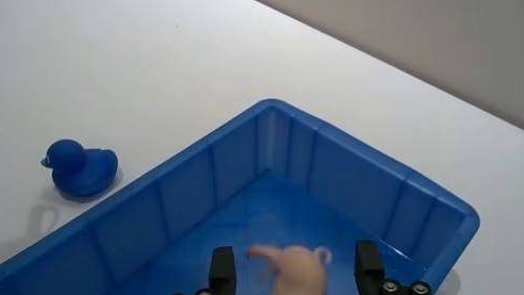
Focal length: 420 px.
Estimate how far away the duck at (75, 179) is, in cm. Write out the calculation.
Physical span: about 4.2 cm
Edges: (71, 198), (84, 148)
Span in pixels = sqrt((84 - 71)^2 + (198 - 148)^2) = 52 px
Depth = focal length * physical span / span in pixels = 420 * 4.2 / 52 = 33.9 cm
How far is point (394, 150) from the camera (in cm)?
40.8
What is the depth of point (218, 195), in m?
0.33
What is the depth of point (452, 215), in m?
0.27
